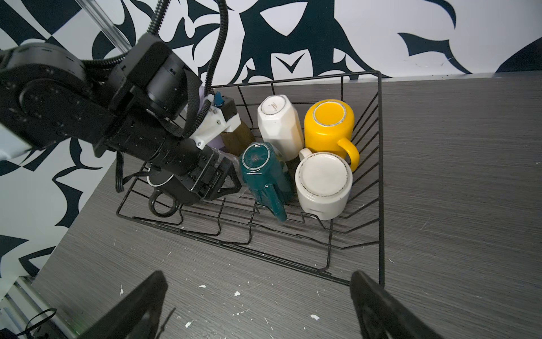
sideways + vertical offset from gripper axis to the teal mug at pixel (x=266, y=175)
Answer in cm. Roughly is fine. 1 cm to the right and 5 cm down
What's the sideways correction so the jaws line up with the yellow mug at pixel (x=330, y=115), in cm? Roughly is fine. 12 cm to the right
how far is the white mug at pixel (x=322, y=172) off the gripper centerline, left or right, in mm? 100 mm to the right
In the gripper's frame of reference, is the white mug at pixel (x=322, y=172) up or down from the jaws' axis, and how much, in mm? 43 mm down
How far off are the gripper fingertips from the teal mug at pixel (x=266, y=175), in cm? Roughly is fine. ~20 cm
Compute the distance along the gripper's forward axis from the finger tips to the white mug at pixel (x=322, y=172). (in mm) ~192 mm
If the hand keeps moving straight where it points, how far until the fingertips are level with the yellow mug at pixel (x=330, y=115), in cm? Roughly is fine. ~25 cm
